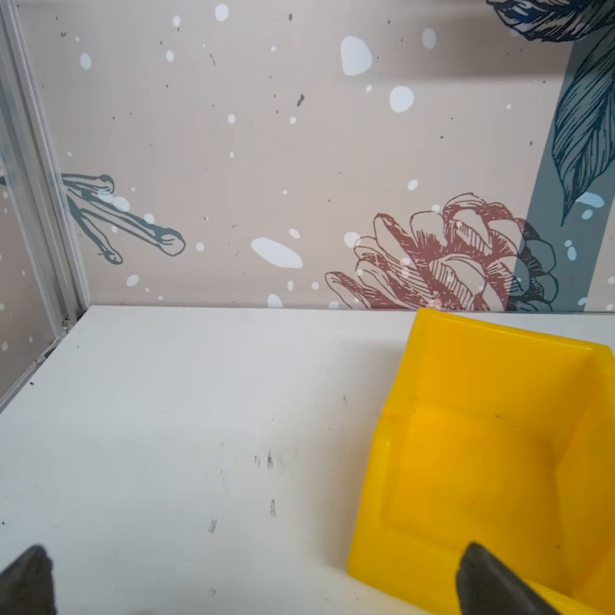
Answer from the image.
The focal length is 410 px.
- Lateral offset direction of the yellow bin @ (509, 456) relative to the TCP: left or right? Tell me briefly.
- Right, judging by the image.
- How much more must the gripper move forward for its fingers to be level with the yellow bin? (Unit: cm) Answer in a sentence.
- It's 15.8 centimetres.
